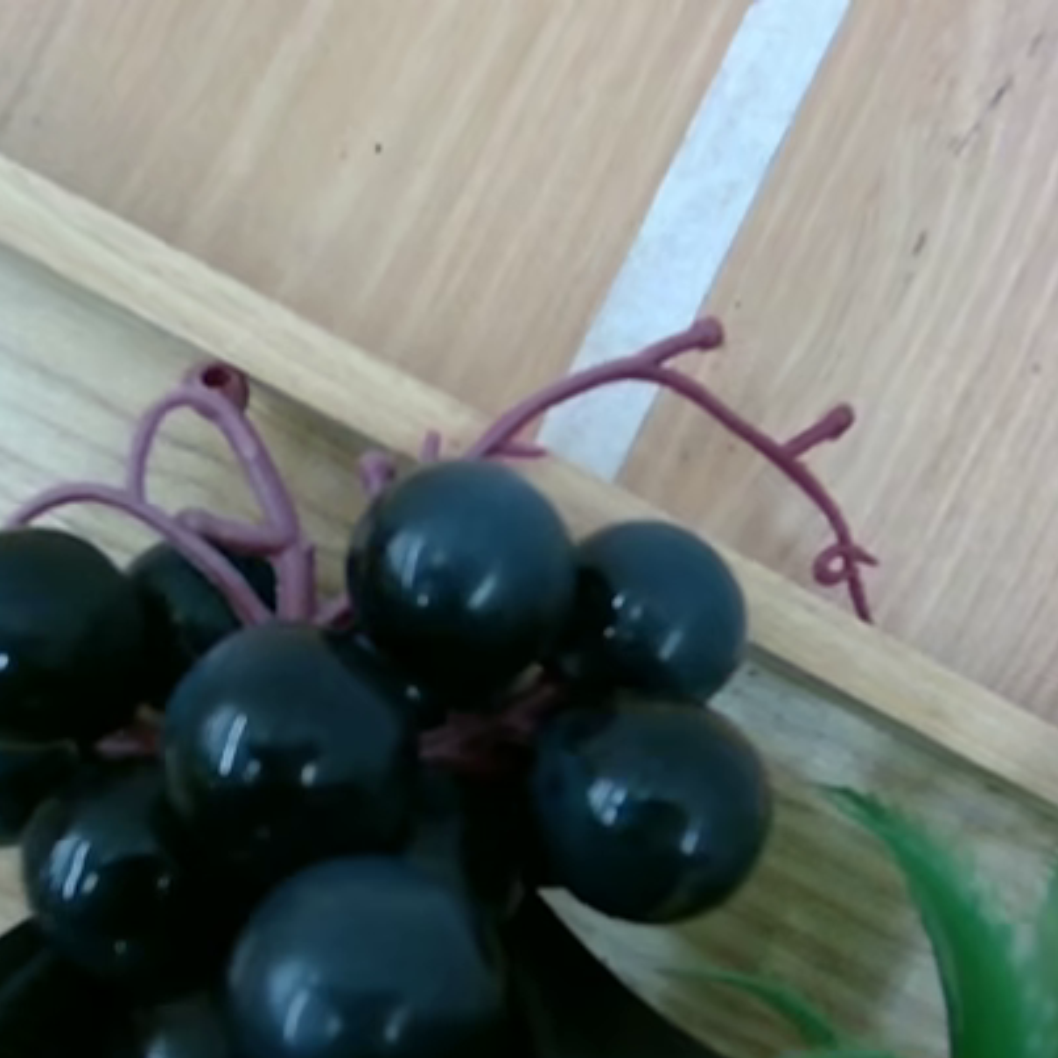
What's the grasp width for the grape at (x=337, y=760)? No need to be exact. 2 cm
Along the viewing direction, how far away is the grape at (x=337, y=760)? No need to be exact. 8 cm
